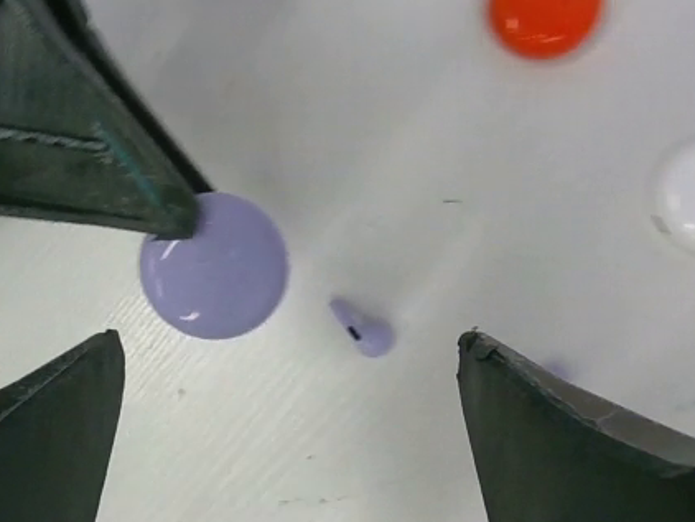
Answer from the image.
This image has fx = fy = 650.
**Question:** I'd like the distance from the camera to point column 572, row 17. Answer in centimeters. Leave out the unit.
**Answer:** 28.4

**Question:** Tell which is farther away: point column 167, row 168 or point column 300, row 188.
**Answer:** point column 300, row 188

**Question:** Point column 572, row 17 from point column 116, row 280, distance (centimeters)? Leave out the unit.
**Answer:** 24.4

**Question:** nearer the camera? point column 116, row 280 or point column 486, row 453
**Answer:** point column 486, row 453

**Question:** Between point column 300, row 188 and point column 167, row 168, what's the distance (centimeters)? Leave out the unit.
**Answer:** 12.6

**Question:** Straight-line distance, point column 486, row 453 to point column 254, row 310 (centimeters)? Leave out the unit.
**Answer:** 9.9

